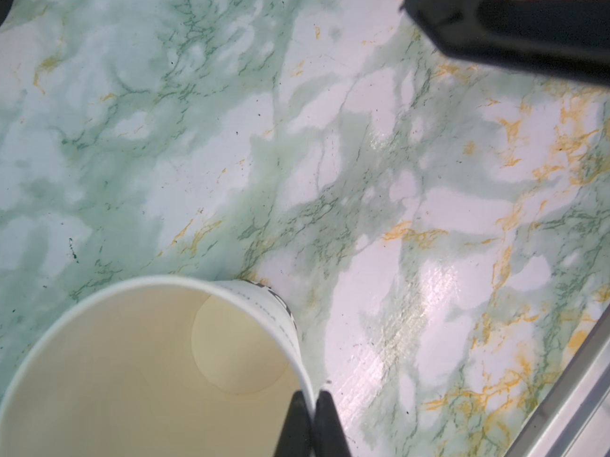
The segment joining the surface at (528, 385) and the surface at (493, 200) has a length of 11 cm.
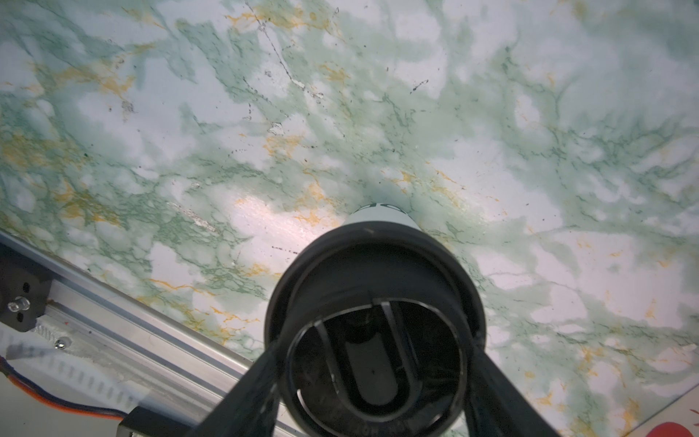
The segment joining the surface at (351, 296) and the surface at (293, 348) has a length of 3 cm.
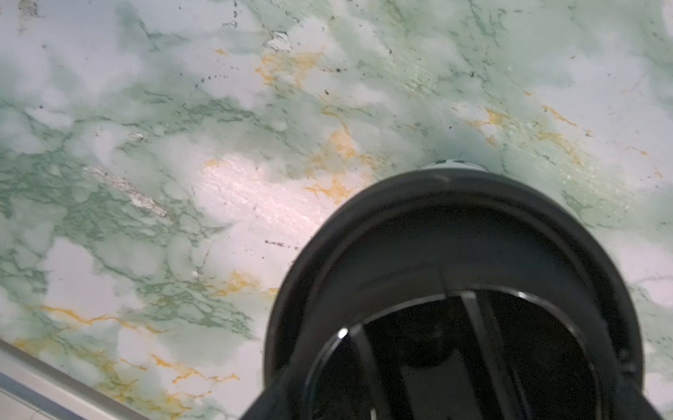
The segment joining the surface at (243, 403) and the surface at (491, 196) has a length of 21 cm.
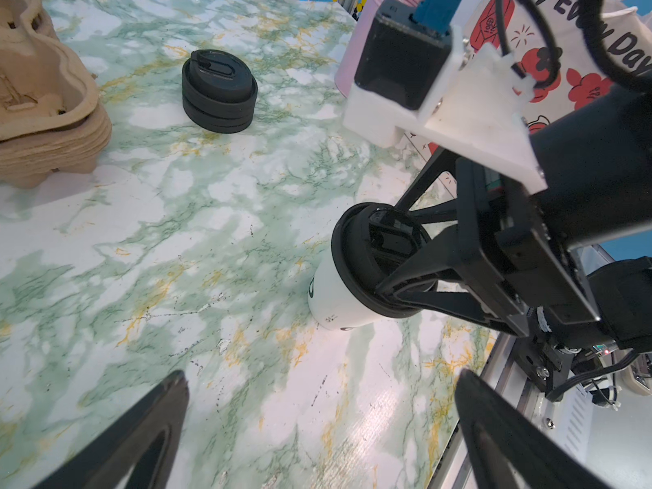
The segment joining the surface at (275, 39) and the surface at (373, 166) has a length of 30 cm.
